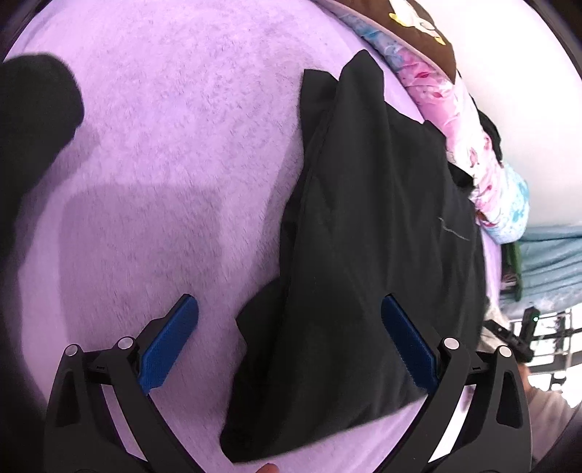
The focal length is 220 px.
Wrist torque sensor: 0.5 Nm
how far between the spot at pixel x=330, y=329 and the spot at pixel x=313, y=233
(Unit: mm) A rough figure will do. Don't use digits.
fifty-six millimetres

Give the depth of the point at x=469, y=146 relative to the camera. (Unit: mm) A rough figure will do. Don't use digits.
four hundred fifty-five millimetres

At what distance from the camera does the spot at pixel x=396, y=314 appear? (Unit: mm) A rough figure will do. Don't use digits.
ninety-seven millimetres

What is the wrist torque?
0.5 Nm

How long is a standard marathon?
A standard marathon is about 42.2 kilometres long.

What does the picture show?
A folded black cloth lies on a pinkish-purple fabric surface in front of a gripper with blue-padded fingers, with colourful fabrics in the background.

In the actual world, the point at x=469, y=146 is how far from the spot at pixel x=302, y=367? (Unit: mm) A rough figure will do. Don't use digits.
seven hundred twelve millimetres

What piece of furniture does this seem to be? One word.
Bed

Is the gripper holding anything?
No, its fingers are open and nothing is gripped between them.

